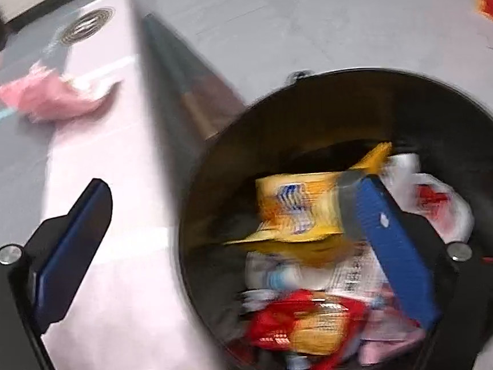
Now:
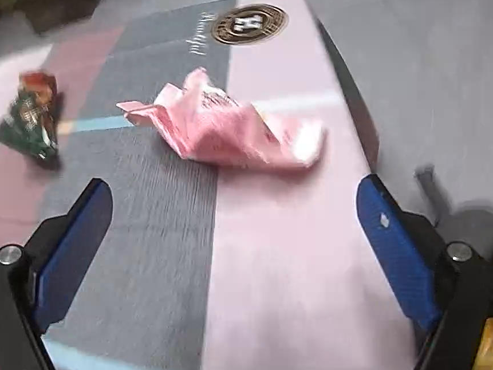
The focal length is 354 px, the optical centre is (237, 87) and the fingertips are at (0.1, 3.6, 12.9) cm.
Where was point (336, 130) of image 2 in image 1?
[128, 80]
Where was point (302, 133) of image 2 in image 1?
[100, 85]
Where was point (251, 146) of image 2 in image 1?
[56, 95]
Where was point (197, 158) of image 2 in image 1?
[40, 119]
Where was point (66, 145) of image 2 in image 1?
out of view
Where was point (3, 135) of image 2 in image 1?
out of view
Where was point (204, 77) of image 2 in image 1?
[42, 66]
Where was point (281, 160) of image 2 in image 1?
[80, 104]
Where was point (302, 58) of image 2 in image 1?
[115, 39]
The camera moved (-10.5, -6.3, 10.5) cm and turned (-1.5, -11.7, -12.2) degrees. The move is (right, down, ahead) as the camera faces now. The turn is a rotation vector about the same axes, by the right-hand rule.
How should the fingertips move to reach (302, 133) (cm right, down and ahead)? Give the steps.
In image 1: (100, 85)
Lens distortion: too large to triangulate
Depth ≈ 24.7 cm
Right of the camera = (x − centre x) × depth ÷ focal length = (302 − 237) × 24.7 ÷ 354 = 4.5 cm
Down from the camera = (y − centre y) × depth ÷ focal length = (133 − 87) × 24.7 ÷ 354 = 3.2 cm
From the fingertips = (right, down, depth) − fingertips = (4.5, 3.2, 24.7) − (0.1, 3.6, 12.9) = (4.4, -0.4, 11.8) cm
Between the fingers? no
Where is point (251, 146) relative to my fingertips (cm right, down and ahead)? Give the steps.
In image 1: (56, 95)
Lens distortion: too large to triangulate
Depth ≈ 20.7 cm
Right of the camera = (x − centre x) × depth ÷ focal length = (251 − 237) × 20.7 ÷ 354 = 0.8 cm
Down from the camera = (y − centre y) × depth ÷ focal length = (146 − 87) × 20.7 ÷ 354 = 3.4 cm
From the fingertips = (right, down, depth) − fingertips = (0.8, 3.4, 20.7) − (0.1, 3.6, 12.9) = (0.7, -0.2, 7.8) cm
Between the fingers? no
